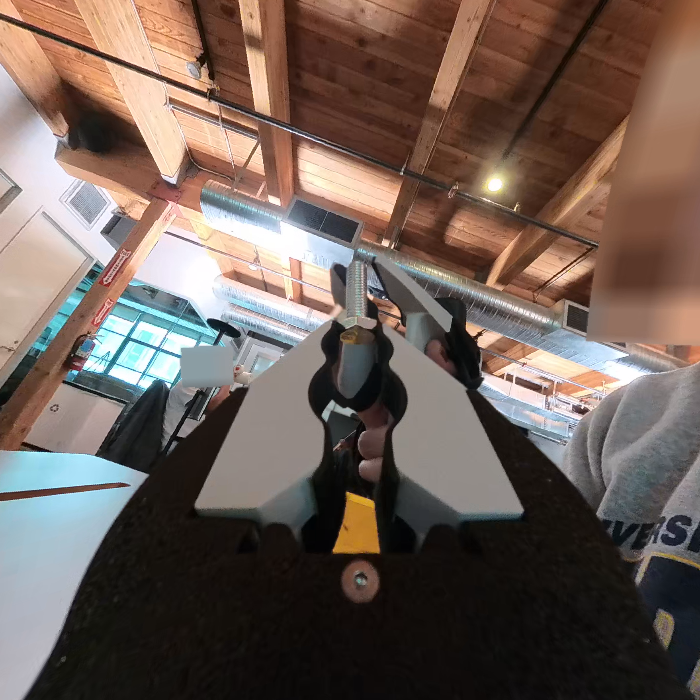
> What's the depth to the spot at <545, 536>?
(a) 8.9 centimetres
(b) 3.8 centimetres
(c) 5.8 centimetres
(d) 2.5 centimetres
(c) 5.8 centimetres
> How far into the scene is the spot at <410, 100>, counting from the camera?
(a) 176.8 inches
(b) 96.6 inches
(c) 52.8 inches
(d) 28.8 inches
(b) 96.6 inches
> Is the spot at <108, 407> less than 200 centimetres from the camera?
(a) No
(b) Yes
(a) No
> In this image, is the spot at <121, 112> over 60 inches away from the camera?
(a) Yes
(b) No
(a) Yes
